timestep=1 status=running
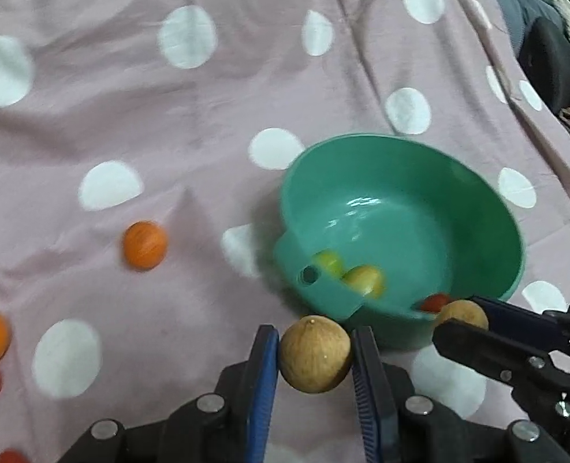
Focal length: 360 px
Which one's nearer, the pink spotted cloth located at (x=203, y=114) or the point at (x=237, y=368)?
In this photo, of the pink spotted cloth located at (x=203, y=114) and the point at (x=237, y=368), the one closer to the camera is the point at (x=237, y=368).

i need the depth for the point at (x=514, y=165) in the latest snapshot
The image puts the point at (x=514, y=165) in the latest snapshot at a depth of 0.433 meters.

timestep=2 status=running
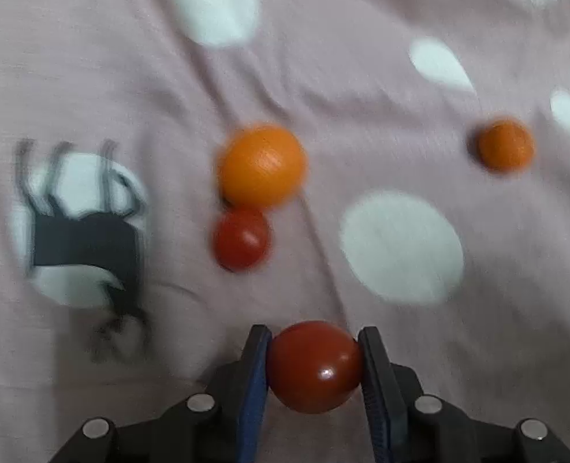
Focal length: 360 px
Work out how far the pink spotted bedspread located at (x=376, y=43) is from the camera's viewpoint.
The pink spotted bedspread located at (x=376, y=43) sits 0.226 meters from the camera.

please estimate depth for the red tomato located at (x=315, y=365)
The red tomato located at (x=315, y=365) sits 0.094 meters from the camera.

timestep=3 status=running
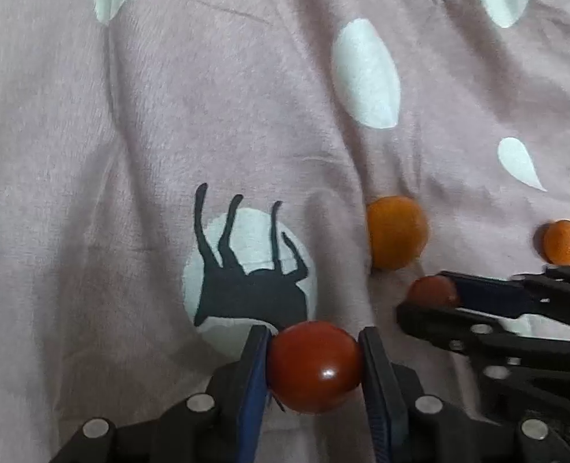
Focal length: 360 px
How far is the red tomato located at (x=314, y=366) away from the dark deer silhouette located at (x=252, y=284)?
Between the red tomato located at (x=314, y=366) and the dark deer silhouette located at (x=252, y=284), the distance is 0.070 meters.

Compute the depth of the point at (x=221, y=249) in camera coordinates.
The camera sees the point at (x=221, y=249) at a depth of 0.153 meters.

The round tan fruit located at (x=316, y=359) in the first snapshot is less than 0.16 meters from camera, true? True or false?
true

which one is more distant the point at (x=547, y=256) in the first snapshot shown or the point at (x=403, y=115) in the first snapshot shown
Checking the point at (x=547, y=256) in the first snapshot shown against the point at (x=403, y=115) in the first snapshot shown, the farther from the camera turns out to be the point at (x=403, y=115) in the first snapshot shown.

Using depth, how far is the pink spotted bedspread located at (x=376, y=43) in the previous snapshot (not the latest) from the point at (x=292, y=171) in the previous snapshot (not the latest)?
The distance separating the pink spotted bedspread located at (x=376, y=43) in the previous snapshot (not the latest) and the point at (x=292, y=171) in the previous snapshot (not the latest) is roughly 0.143 meters.

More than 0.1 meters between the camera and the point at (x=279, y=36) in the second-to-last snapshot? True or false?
true

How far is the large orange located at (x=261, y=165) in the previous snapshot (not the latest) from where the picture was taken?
Relative to the camera, the large orange located at (x=261, y=165) in the previous snapshot (not the latest) sits at a depth of 0.153 meters.

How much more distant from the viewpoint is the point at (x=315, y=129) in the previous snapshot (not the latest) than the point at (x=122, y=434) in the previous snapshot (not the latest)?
Compared with the point at (x=122, y=434) in the previous snapshot (not the latest), the point at (x=315, y=129) in the previous snapshot (not the latest) is farther from the lens by 0.140 meters.

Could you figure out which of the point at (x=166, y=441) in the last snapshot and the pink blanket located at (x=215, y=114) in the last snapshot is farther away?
Out of the point at (x=166, y=441) in the last snapshot and the pink blanket located at (x=215, y=114) in the last snapshot, the one further from the camera is the pink blanket located at (x=215, y=114) in the last snapshot.

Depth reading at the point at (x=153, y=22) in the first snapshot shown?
The depth at the point at (x=153, y=22) in the first snapshot shown is 0.291 meters.

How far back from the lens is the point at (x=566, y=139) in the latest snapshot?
Seen from the camera, the point at (x=566, y=139) in the latest snapshot lies at a depth of 0.290 meters.

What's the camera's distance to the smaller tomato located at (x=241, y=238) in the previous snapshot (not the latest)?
The smaller tomato located at (x=241, y=238) in the previous snapshot (not the latest) is at a depth of 0.148 meters.

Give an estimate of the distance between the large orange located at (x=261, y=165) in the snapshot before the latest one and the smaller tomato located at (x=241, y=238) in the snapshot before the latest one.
The smaller tomato located at (x=241, y=238) in the snapshot before the latest one lies at a distance from the large orange located at (x=261, y=165) in the snapshot before the latest one of about 0.033 meters.

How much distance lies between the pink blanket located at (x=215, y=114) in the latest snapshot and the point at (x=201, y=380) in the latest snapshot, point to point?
The point at (x=201, y=380) in the latest snapshot lies at a distance from the pink blanket located at (x=215, y=114) in the latest snapshot of about 0.120 meters.

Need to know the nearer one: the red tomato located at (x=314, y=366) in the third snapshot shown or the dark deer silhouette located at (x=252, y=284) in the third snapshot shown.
Looking at the red tomato located at (x=314, y=366) in the third snapshot shown and the dark deer silhouette located at (x=252, y=284) in the third snapshot shown, what sits nearer the lens is the red tomato.

